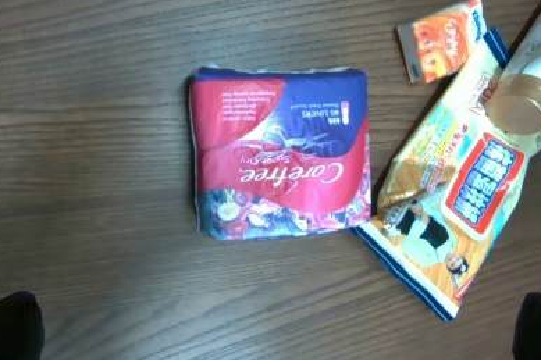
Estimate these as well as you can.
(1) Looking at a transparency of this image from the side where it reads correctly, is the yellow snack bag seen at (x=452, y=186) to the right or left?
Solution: Right
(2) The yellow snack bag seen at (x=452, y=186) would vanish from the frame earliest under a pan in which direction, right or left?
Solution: Left
